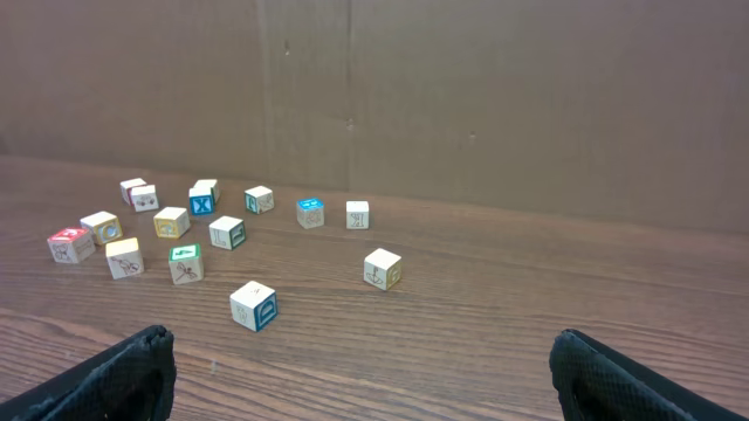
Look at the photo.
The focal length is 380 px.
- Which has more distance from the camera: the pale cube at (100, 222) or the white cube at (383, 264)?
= pale cube
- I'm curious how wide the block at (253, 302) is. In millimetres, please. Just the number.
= 44
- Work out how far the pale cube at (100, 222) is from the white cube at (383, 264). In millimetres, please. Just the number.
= 357
